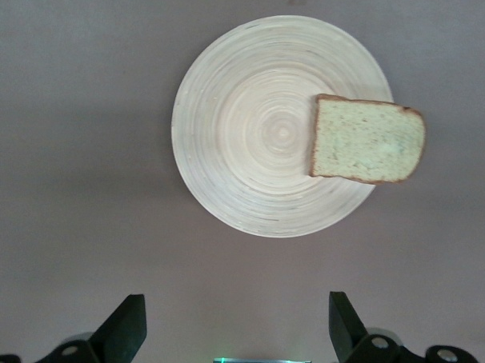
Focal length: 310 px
end-effector offset to the bread: Right: 15.4 cm, up: 9.5 cm, forward: 26.0 cm.
vertical error from the gripper axis to the light-wood plate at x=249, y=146, wrist view: Up: 8.8 cm.
forward distance from the jaw tips along the tool axis to the light-wood plate: 30.1 cm.
